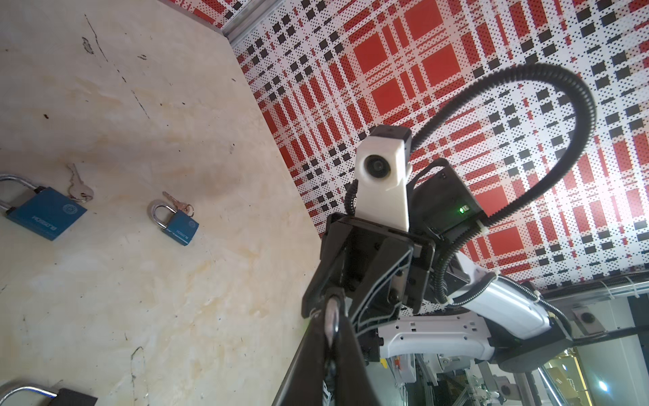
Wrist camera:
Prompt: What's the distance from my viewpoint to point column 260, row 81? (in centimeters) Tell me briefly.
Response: Point column 260, row 81 sits 70.4 cm from the camera.

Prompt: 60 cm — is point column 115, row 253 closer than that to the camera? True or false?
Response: True

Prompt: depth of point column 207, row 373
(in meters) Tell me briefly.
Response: The depth of point column 207, row 373 is 0.297 m.

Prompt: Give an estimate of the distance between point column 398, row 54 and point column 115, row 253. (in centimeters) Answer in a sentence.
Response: The actual distance between point column 398, row 54 and point column 115, row 253 is close to 67.5 cm.

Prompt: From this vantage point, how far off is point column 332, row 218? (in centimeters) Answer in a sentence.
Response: From the lens, point column 332, row 218 is about 22.1 cm away.

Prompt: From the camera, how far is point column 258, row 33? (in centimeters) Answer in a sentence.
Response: The distance from the camera to point column 258, row 33 is 67.1 cm.

